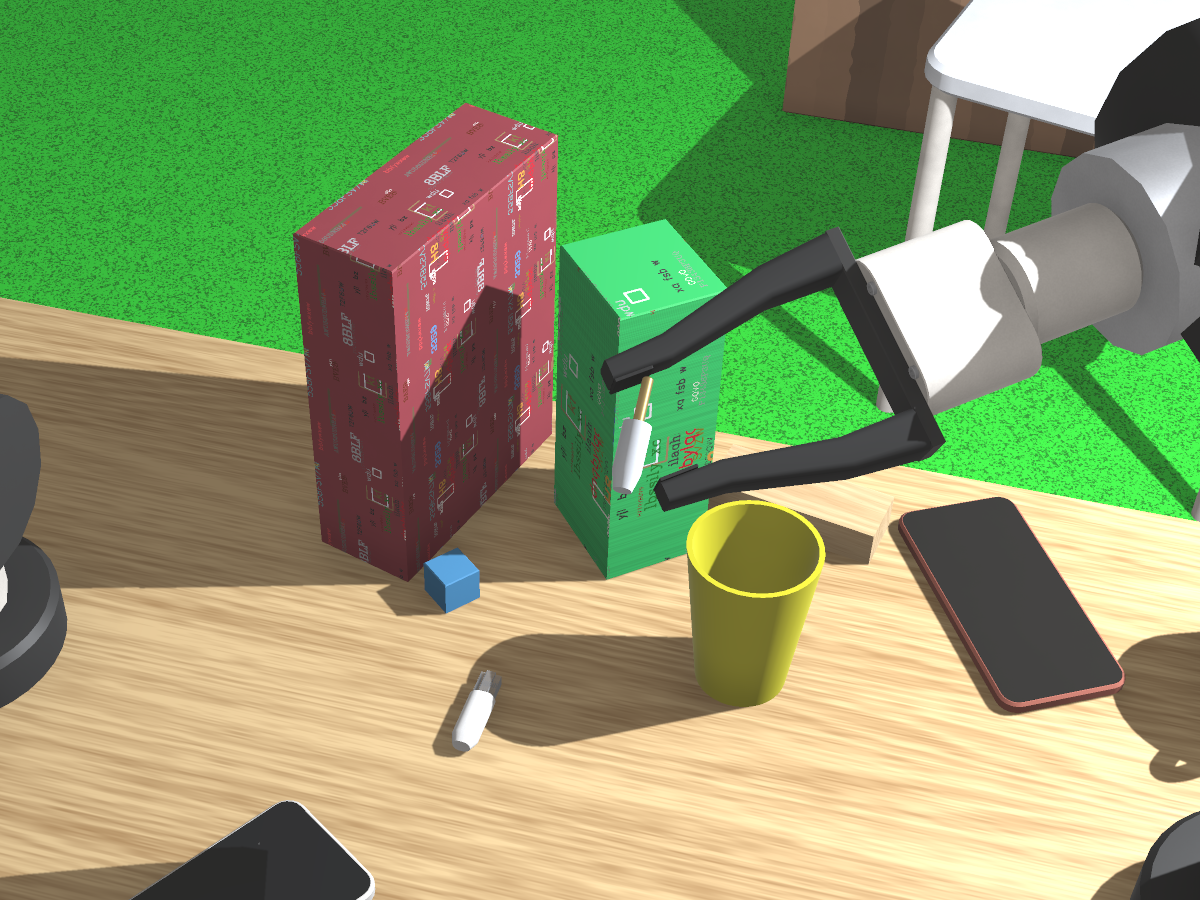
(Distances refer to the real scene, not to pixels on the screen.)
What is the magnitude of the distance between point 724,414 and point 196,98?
1003mm

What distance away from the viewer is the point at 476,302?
3.255ft

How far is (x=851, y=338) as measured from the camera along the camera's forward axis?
224.3 centimetres

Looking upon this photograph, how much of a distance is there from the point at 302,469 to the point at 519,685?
223 millimetres

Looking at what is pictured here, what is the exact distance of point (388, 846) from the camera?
2.980 ft

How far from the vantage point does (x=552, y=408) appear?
1.17 metres

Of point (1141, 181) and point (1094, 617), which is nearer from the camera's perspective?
point (1141, 181)

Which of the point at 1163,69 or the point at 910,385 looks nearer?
the point at 910,385

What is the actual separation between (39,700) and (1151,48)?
653mm

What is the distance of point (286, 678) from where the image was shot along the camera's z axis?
0.99 m

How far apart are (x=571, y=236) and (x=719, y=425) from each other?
418mm

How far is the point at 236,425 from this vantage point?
1147 millimetres

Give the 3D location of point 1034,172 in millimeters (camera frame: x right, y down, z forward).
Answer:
(615, -393, 2547)

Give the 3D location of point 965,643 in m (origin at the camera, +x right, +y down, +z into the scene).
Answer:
(0.207, 0.110, 1.020)

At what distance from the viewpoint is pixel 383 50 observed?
108.02 inches

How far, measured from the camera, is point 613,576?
105.4cm

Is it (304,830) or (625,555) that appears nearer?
(304,830)
